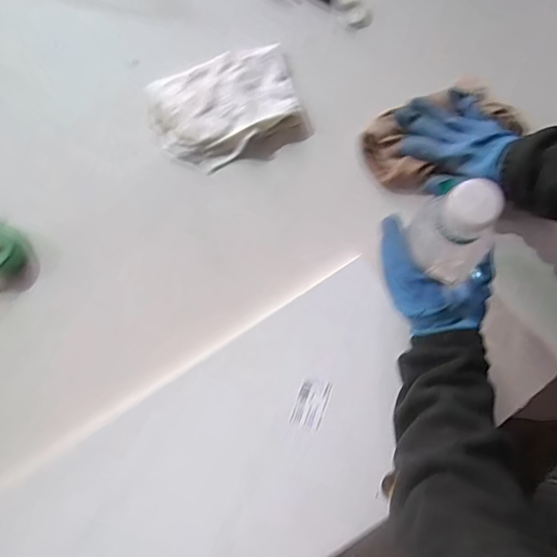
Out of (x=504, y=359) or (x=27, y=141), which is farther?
(x=27, y=141)

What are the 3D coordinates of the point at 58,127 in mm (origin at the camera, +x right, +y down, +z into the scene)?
(-306, -214, 663)

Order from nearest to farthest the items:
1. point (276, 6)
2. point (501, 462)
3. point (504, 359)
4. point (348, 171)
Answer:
point (501, 462) → point (504, 359) → point (348, 171) → point (276, 6)

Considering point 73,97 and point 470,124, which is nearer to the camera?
point 470,124

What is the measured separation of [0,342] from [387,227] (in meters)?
0.540

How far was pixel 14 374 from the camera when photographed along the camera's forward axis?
2.097 ft

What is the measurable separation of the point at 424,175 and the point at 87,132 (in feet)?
1.536

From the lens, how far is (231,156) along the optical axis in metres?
0.624

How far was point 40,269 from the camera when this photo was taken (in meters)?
0.665

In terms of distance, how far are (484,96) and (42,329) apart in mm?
693

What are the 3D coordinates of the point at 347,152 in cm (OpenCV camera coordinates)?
(9.7, -17.3, 60.7)

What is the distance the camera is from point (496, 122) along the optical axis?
0.562 metres

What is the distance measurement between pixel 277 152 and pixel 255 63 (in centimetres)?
13.3

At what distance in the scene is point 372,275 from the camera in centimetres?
56.8

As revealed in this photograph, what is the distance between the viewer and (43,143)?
0.669 meters

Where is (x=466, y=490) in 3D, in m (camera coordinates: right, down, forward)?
(0.152, 0.170, 0.349)

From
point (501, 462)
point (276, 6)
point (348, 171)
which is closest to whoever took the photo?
point (501, 462)

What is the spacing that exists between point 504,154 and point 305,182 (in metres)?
0.261

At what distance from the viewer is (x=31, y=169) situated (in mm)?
671

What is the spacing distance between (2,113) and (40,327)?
31.5 centimetres

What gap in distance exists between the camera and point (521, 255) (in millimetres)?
561

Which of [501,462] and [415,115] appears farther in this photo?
[415,115]

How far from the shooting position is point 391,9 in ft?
2.157
